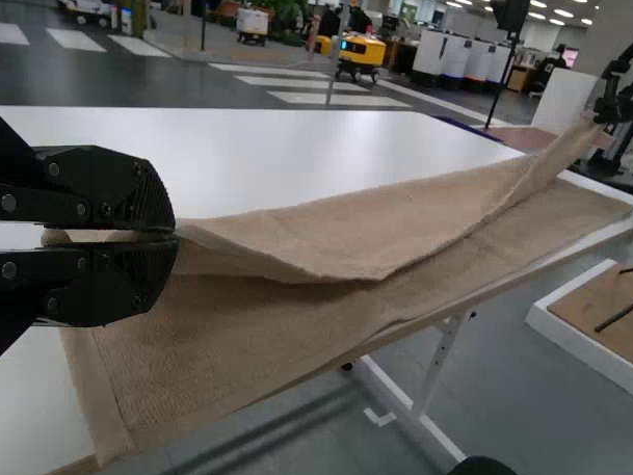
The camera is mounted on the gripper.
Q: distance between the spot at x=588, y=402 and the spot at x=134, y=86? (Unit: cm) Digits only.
456.2
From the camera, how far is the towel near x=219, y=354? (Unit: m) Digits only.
0.240
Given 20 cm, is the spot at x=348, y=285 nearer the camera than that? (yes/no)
No.
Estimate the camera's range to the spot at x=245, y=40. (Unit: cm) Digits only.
859.1
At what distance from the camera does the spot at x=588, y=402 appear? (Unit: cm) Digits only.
138.3
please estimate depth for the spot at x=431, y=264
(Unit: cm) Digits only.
37.9
